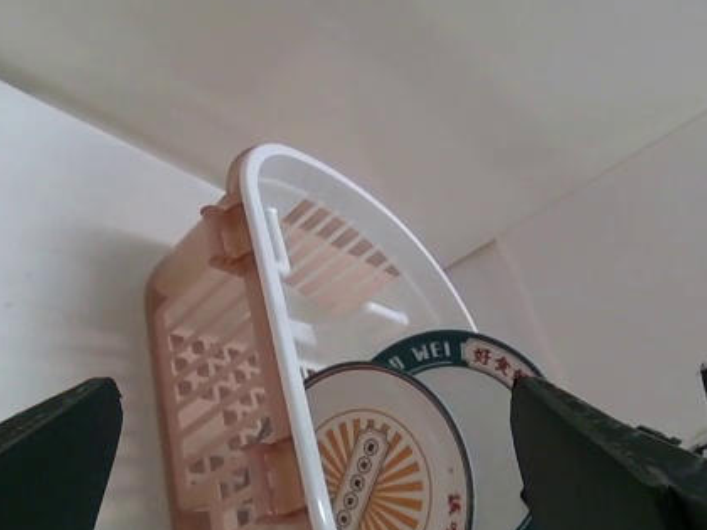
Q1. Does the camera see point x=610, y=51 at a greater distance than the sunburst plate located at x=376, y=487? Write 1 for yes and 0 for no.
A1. 1

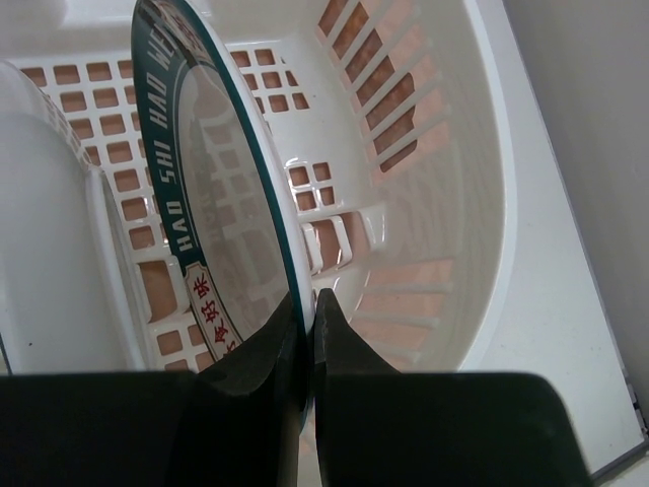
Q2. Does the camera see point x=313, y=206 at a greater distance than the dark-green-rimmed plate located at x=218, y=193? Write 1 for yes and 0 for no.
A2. 1

